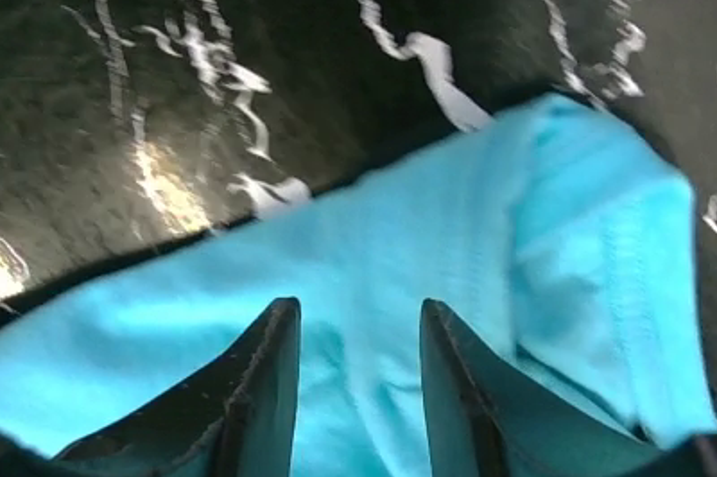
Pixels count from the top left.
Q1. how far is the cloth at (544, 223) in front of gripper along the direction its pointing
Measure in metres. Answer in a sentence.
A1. Along the gripper's pointing direction, the cloth at (544, 223) lies ahead of the fingertips by 0.03 metres.

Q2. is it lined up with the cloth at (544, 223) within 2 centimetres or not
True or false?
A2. False.

